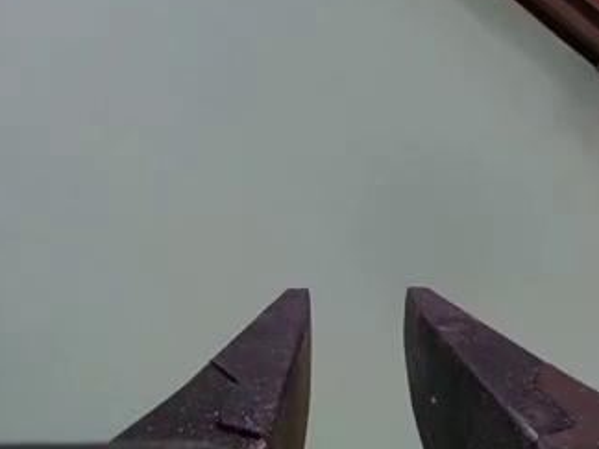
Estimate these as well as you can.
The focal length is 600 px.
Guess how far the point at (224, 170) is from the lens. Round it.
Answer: 32 centimetres
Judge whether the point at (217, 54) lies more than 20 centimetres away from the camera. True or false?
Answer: true
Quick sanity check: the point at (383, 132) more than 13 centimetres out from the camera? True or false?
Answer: true
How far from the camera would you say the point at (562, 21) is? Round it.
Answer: 29 centimetres
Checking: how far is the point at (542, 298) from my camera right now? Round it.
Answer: 29 centimetres
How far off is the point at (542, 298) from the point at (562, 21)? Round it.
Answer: 13 centimetres
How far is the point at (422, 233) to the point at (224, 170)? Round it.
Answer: 11 centimetres
